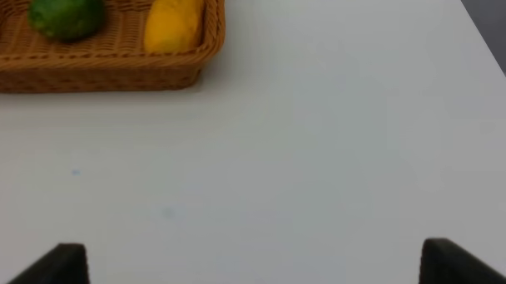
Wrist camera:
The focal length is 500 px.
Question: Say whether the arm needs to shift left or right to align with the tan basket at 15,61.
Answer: Going by the photo, left.

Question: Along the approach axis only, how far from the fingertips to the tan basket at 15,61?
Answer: About 37.2 centimeters.

